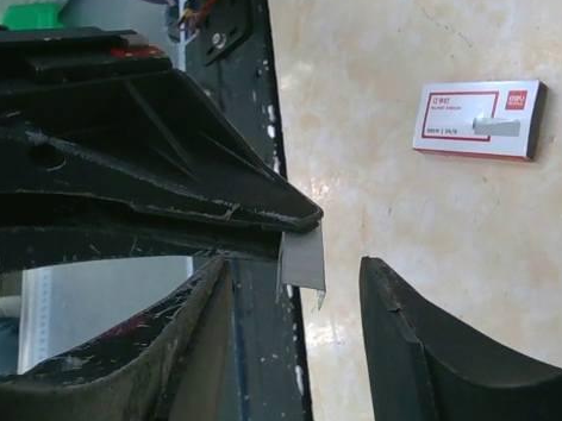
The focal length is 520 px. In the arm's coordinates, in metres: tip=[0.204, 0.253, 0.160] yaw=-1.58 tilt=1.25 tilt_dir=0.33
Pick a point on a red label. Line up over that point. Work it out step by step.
Red label: pixel (519, 95)
Where the gripper would land: (311, 269)
Gap right in the picture: about 0.019 m
Gap up in the picture: about 0.095 m
Picture right, in the arm's axes = (cos(yaw), sin(yaw)) = (cos(-1.58), sin(-1.58)) = (-0.009, -1.000)
Picture up, in the arm's axes = (-sin(yaw), cos(yaw)) = (1.000, -0.009)
Move = gap right * picture right + gap up * picture up = 0.019 * (-0.009, -1.000) + 0.095 * (1.000, -0.009) = (0.095, -0.020) m
Target = tip + move = (0.204, 0.253) + (0.095, -0.020) = (0.299, 0.233) m
Distance to move = sqrt(0.095^2 + (-0.020)^2) = 0.097 m
Lined up already (within 0.02 m)? 0.097 >= 0.02, so no
